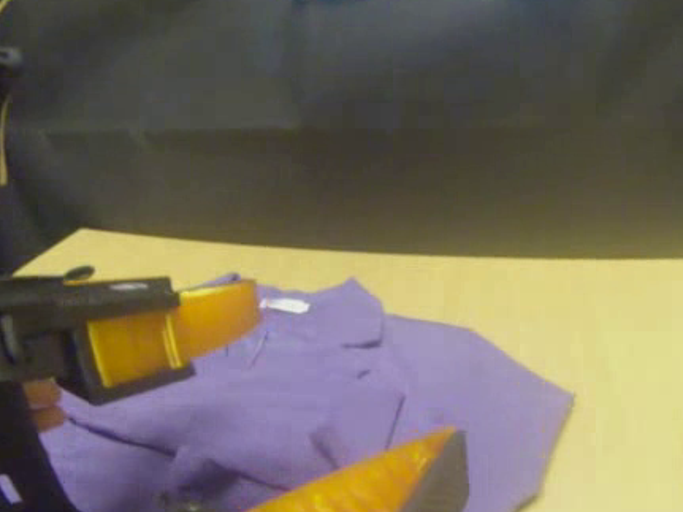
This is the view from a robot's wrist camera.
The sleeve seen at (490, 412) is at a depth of 13 in.
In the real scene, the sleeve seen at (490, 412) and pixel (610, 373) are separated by 4 in, point to point.
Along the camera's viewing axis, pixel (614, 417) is 12 in out.
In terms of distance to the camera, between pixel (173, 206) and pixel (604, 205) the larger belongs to pixel (173, 206).
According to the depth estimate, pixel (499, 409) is 13 in from the camera.
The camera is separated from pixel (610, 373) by 14 in.
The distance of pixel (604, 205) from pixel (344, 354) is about 13 in.
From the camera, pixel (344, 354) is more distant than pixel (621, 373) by 3 in.
